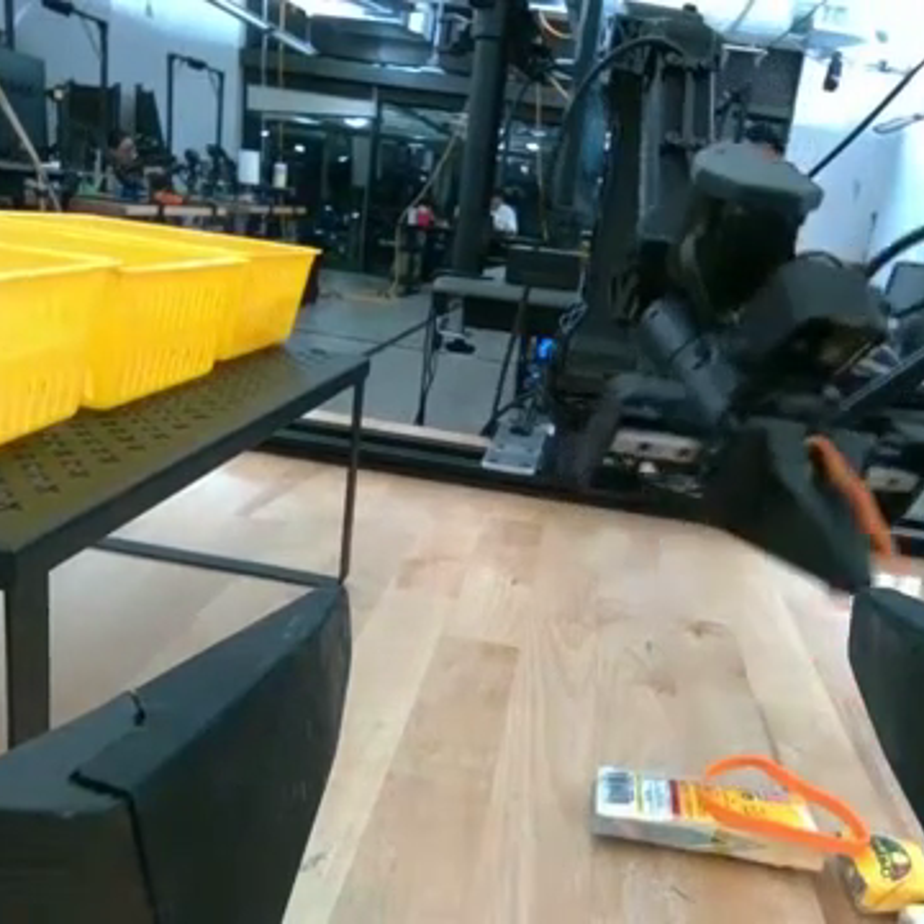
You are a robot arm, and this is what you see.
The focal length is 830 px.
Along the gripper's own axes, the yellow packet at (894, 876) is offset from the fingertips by 135 millimetres to the right, 208 millimetres down and 157 millimetres forward.
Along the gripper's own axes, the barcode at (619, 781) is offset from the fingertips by 29 millimetres to the right, 195 millimetres down and 198 millimetres forward.
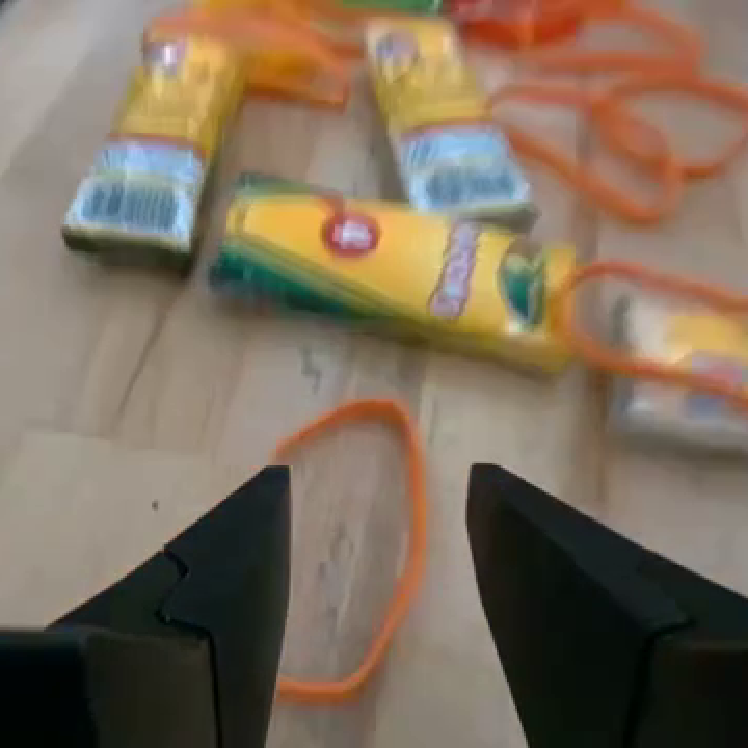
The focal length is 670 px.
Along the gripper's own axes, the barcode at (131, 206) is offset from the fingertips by 60 millimetres to the left, 35 millimetres up and 91 millimetres forward.
